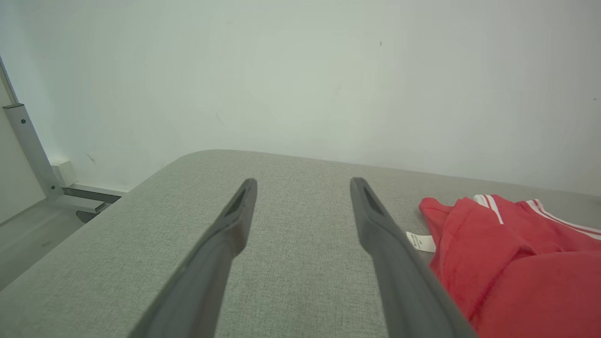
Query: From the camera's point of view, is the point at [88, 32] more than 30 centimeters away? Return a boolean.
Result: True
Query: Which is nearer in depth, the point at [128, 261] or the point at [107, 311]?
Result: The point at [107, 311].
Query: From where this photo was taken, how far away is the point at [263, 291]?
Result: Approx. 20.5 centimeters.
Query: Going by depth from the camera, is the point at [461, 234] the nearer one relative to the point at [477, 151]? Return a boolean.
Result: True
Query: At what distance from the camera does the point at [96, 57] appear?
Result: Approx. 58.8 centimeters.
